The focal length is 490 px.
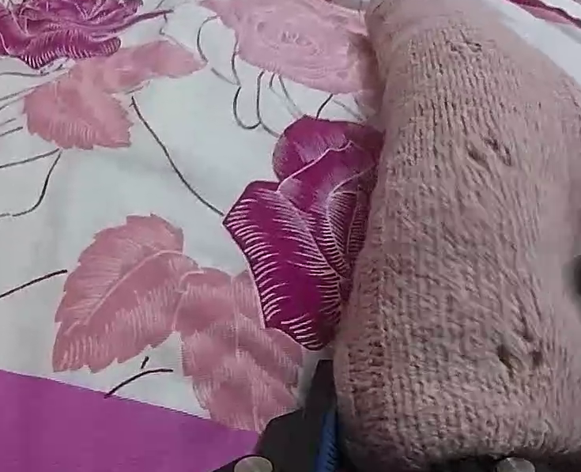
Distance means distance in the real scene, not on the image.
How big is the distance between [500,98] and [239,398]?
0.12 m

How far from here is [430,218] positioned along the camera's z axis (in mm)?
108

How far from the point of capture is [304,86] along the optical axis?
191 mm

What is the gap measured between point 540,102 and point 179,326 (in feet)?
0.44

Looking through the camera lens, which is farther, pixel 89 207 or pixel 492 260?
pixel 89 207

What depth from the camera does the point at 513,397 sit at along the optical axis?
0.269 feet

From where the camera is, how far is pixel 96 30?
18.7cm

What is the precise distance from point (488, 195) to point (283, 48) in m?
0.13

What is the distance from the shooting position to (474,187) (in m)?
0.11

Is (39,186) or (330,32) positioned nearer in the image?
(39,186)

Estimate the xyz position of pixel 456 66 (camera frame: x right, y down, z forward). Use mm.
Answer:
(55, -58, 152)

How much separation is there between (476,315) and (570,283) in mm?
31

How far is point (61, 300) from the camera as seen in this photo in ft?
0.35

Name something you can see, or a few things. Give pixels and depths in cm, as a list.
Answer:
- pink knitted sweater (464,229): 10.5 cm

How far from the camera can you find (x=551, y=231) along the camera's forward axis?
0.11 m

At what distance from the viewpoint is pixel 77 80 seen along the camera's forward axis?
0.523 feet

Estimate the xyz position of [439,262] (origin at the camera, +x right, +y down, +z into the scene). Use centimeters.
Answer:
(3.2, 0.6, 10.1)

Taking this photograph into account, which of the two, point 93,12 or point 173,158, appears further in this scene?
point 93,12
